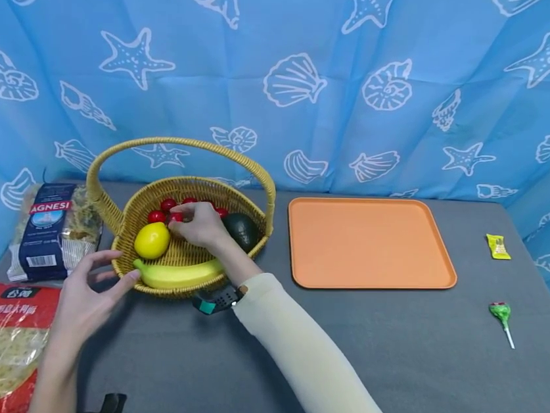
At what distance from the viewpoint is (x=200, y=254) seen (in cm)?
56.4

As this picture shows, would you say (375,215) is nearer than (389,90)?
No

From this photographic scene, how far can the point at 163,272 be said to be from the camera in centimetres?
52.7

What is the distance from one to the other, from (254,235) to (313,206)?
0.509 ft

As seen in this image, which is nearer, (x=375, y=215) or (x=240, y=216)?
(x=240, y=216)

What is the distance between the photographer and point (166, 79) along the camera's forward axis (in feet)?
1.555

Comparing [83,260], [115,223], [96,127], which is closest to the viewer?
[83,260]

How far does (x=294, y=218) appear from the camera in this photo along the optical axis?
633 millimetres

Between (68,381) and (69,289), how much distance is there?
0.120 m

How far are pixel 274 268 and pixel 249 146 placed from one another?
0.260m

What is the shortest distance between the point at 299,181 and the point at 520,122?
403 mm

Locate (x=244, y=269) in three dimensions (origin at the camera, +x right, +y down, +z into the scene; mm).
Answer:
(-42, 97, 432)

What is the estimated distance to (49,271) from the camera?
52.9 cm

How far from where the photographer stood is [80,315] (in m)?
0.389

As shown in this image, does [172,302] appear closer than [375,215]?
Yes

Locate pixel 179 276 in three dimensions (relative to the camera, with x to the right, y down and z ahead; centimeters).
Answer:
(-15.9, 13.0, 51.9)

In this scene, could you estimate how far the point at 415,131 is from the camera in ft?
1.862

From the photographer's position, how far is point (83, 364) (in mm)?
472

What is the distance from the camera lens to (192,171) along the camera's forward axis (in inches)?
26.69

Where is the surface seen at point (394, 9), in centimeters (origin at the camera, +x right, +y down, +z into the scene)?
(15.0, -27.4, 39.0)

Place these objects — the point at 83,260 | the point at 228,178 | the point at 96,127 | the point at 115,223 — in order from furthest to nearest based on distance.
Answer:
the point at 228,178 > the point at 96,127 > the point at 115,223 > the point at 83,260

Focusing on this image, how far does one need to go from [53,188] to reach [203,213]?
0.329m

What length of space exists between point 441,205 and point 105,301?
0.680m
